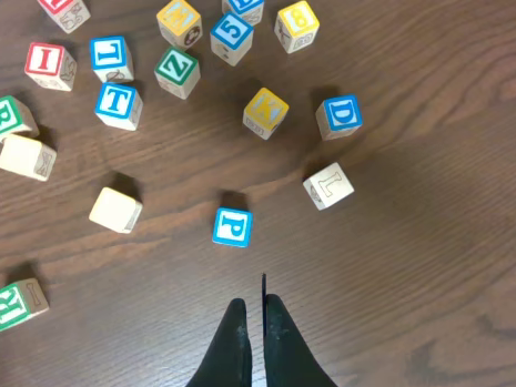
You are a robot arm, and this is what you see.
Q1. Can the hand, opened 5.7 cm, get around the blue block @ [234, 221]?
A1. Yes

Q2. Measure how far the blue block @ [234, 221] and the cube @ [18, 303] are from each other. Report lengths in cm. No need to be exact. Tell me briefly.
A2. 19 cm or so.

